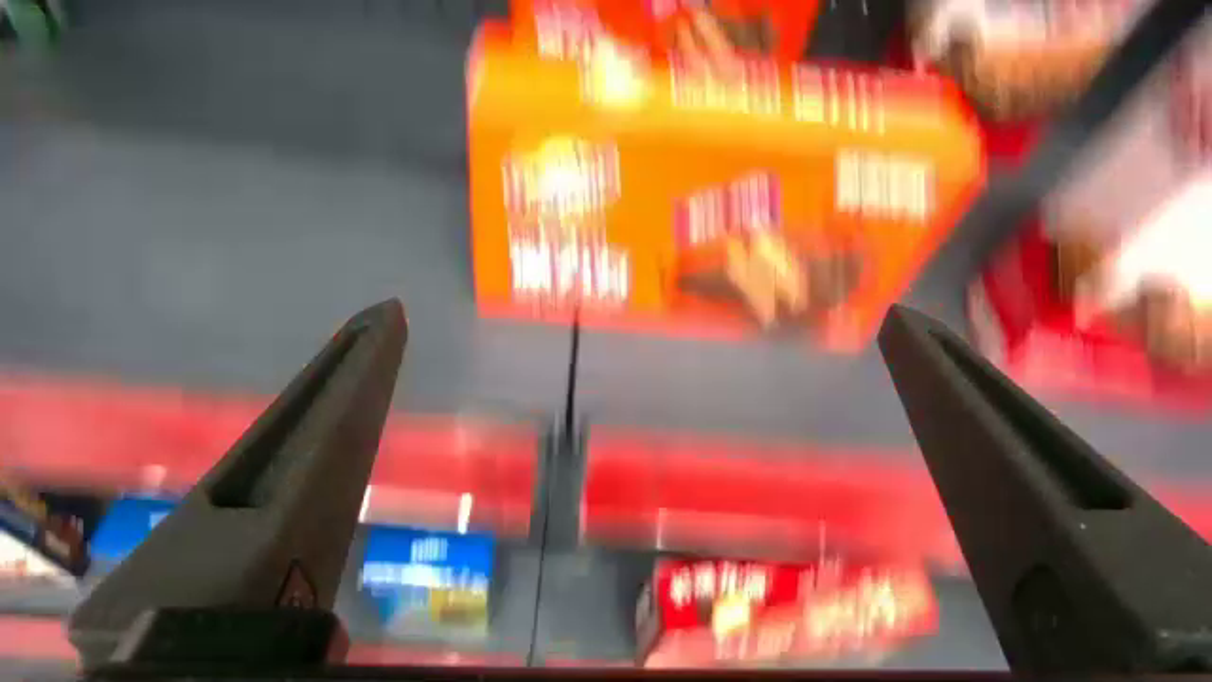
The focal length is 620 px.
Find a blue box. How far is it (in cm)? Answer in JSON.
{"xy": [427, 567], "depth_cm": 47.9}
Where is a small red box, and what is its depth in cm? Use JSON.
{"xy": [726, 612], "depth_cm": 49.8}
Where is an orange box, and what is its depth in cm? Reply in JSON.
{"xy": [705, 201], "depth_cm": 22.8}
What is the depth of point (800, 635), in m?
0.51
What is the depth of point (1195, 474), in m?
0.26
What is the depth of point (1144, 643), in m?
0.06
